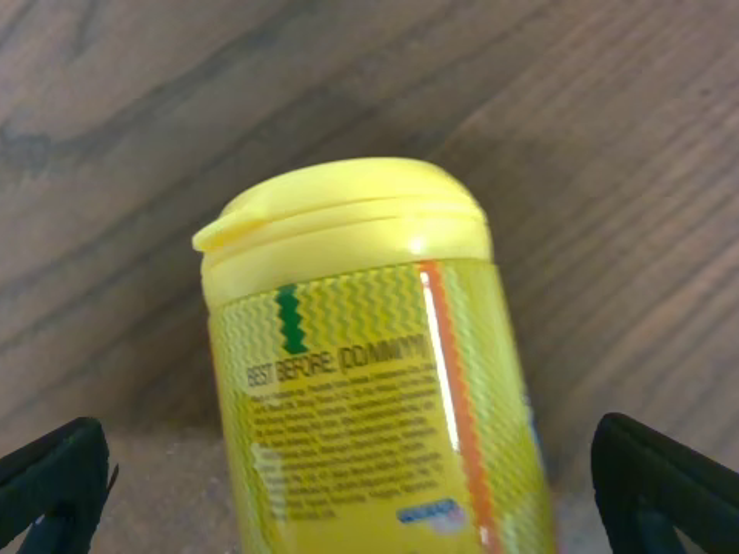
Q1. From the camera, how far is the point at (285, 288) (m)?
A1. approx. 0.078 metres

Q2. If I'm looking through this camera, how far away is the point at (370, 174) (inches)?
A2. approx. 3.2 inches

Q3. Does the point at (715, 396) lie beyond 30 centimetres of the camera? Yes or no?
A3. no

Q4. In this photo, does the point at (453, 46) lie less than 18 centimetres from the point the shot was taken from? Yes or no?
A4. yes

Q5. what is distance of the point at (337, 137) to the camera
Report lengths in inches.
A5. approx. 5.4 inches

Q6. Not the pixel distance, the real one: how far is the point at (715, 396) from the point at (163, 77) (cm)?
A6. approx. 16.8 centimetres

